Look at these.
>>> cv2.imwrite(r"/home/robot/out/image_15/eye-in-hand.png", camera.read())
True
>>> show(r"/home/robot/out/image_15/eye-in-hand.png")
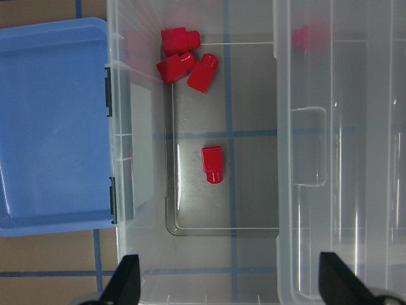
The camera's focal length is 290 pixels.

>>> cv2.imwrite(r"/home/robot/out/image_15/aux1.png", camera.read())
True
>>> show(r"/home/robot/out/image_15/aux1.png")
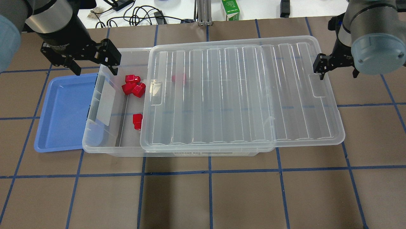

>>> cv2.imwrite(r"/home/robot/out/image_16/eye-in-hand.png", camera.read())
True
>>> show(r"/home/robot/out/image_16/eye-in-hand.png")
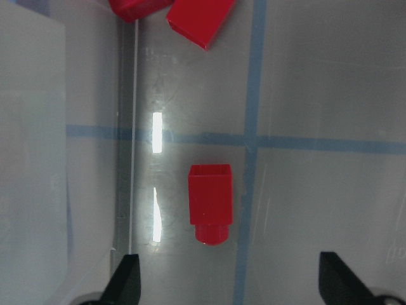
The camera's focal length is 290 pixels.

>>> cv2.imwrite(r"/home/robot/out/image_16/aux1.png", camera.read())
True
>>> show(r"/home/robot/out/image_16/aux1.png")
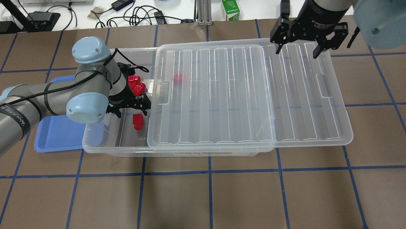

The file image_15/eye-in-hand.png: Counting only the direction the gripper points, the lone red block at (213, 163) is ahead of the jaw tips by 0.30 m.
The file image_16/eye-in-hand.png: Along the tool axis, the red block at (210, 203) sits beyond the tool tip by 0.05 m.
